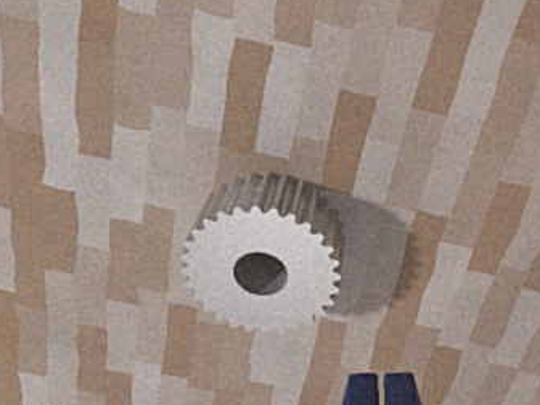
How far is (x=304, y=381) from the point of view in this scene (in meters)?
0.217

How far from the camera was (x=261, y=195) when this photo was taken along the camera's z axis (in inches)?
6.52

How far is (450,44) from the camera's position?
0.148m

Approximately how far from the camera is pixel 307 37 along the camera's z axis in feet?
0.505

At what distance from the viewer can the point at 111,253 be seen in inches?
7.88

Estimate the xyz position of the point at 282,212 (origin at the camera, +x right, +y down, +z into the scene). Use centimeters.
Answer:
(0.4, 0.3, 16.3)

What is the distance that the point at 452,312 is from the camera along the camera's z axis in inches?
7.55

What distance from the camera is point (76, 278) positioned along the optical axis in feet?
0.681

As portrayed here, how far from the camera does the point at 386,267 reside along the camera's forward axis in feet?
0.612
